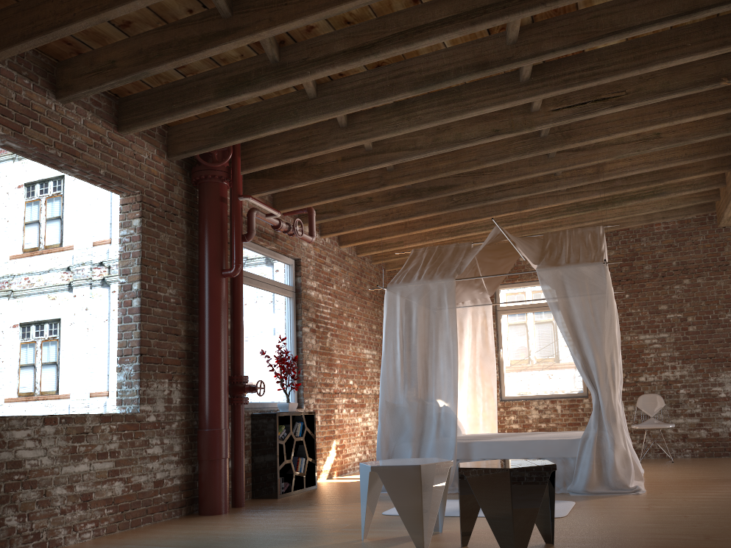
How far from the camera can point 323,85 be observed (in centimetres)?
539

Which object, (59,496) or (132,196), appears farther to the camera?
(132,196)

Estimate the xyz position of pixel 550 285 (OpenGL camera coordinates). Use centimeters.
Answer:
(177, -11, -615)

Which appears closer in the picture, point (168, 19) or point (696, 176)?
point (168, 19)

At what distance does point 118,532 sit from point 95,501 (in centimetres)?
35

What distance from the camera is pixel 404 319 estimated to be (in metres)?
6.61

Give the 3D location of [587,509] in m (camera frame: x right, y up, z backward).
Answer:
(1.70, -1.80, -4.75)

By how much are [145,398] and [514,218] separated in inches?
215

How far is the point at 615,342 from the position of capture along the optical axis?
589cm

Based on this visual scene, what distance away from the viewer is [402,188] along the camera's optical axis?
7.55 meters

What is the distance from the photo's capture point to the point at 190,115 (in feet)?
17.0

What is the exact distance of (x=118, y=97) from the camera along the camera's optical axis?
5.40 metres

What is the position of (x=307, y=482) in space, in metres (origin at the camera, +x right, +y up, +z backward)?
(-0.64, -2.31, -7.05)

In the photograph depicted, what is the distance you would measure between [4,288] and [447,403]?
19.2 meters

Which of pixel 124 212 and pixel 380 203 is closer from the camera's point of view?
pixel 124 212

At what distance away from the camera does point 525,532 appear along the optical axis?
3.26m

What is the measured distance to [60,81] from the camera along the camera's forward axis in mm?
4835

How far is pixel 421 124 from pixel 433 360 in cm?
231

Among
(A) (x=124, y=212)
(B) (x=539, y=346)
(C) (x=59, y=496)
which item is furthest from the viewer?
(B) (x=539, y=346)

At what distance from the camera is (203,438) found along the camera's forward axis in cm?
553

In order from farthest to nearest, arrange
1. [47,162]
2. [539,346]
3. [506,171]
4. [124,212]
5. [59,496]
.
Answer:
[539,346] → [506,171] → [124,212] → [47,162] → [59,496]

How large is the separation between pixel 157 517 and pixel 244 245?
9.58 feet

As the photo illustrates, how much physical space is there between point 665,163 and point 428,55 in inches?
135
